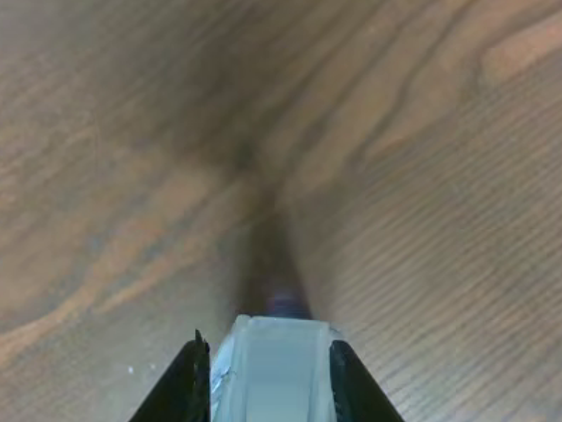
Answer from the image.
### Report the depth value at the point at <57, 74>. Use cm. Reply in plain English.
The photo places the point at <57, 74> at a depth of 23.2 centimeters.

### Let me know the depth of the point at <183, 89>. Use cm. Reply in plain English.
Looking through the camera, the point at <183, 89> is about 23.1 centimeters away.

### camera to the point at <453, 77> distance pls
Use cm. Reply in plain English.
The depth of the point at <453, 77> is 23.2 centimeters.

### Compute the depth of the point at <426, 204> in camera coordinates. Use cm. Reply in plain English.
The distance from the camera to the point at <426, 204> is 22.6 centimeters.

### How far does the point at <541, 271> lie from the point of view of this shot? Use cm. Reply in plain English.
The point at <541, 271> is at a depth of 22.3 centimeters.

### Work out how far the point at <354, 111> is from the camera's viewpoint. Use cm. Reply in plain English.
The depth of the point at <354, 111> is 23.0 centimeters.

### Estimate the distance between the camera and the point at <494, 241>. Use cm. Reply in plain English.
Looking through the camera, the point at <494, 241> is about 22.5 centimeters away.

